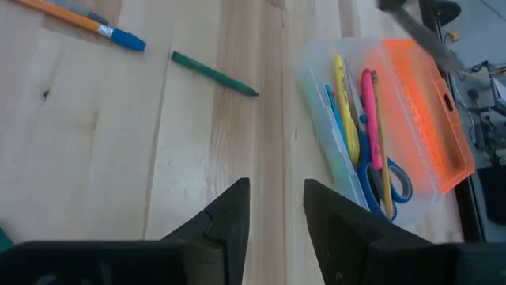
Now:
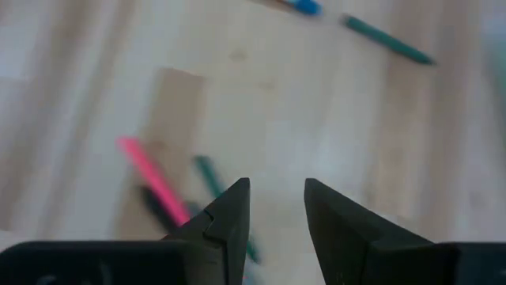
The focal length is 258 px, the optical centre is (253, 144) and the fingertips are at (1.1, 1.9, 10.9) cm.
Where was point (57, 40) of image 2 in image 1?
out of view
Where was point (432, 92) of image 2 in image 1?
[259, 119]
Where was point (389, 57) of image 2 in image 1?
[217, 89]
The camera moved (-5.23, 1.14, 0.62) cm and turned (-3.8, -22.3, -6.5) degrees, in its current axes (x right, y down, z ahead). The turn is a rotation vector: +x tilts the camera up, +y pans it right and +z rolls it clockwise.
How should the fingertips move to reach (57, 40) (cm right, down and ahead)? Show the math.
Same point in image 1: out of view, so can't triangulate
Depth by eye ≈ 18.7 cm
Right of the camera ≈ -14.4 cm
Down from the camera ≈ -7.6 cm
From the fingertips = (right, down, depth) − fingertips = (-14.4, -7.6, 18.7) − (1.1, 1.9, 10.9) = (-15.5, -9.5, 7.8) cm
Between the fingers? no
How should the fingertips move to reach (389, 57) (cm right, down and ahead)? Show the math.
Same point in image 1: (217, 89)
Lens distortion: small
Without the rotation = (217, 89) rotated by (3.8, 22.3, 6.5) degrees = (327, 71)
Parallax in x = 327 − 389 = -62 px
Pixels from centre = 327 − 253 = 74 px
Depth = (focal length × move right − pixels from centre × move ahead) ÷ parallax = (258 × (-5.23) − 74 × 0.62) ÷ (-62) = (-1349.34 − 45.88) ÷ (-62) = -1395.22 ÷ (-62) = 22.5 cm
Right of the camera ≈ 12.0 cm
Down from the camera ≈ -7.7 cm
From the fingertips = (right, down, depth) − fingertips = (12.0, -7.7, 22.5) − (1.1, 1.9, 10.9) = (10.9, -9.6, 11.6) cm
Between the fingers? no
